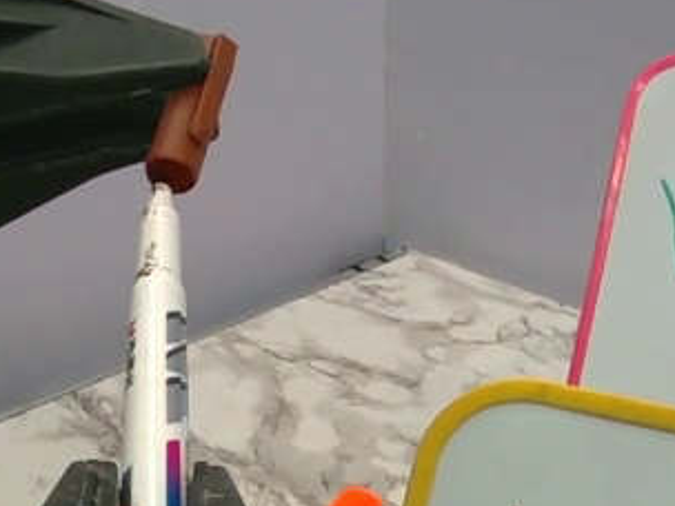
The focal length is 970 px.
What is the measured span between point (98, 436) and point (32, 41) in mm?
482

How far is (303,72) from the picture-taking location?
83.2 cm

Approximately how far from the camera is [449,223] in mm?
890

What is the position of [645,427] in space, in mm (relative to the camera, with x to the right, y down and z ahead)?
(68, 40, 227)

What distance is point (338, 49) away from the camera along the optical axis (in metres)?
0.850

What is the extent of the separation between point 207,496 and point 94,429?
21.95 inches

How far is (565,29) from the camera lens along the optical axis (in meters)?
0.747

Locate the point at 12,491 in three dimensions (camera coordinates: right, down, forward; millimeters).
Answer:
(-209, 152, 584)

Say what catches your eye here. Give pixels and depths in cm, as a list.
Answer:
- cap [187, 116]: 19.7 cm

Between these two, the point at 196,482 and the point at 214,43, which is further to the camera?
the point at 214,43

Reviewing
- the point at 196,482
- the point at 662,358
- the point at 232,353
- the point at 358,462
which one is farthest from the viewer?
the point at 232,353

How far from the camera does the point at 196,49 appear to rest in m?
0.202

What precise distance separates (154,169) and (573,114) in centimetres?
61.3

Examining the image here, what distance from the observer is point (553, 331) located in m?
0.764

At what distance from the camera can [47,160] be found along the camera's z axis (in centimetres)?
20.6

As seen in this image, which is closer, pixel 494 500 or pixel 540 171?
pixel 494 500

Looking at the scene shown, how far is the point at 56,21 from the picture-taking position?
208 mm

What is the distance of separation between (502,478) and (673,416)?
4.0 centimetres
